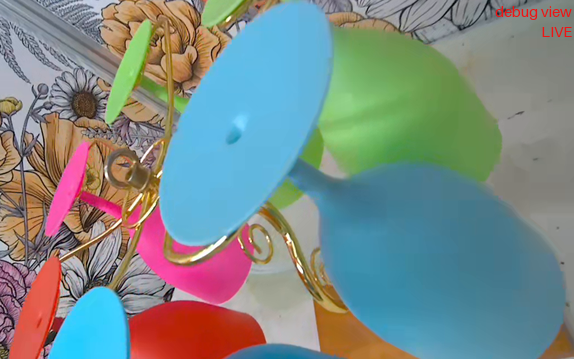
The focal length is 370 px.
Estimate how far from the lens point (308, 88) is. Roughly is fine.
10 centimeters
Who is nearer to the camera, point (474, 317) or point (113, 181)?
Point (474, 317)
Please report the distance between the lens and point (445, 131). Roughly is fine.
23 centimeters
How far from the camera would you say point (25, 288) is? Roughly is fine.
60 centimeters
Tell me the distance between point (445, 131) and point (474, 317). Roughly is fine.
11 centimeters
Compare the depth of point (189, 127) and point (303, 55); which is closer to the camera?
Point (303, 55)
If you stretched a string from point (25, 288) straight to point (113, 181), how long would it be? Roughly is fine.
59 centimeters
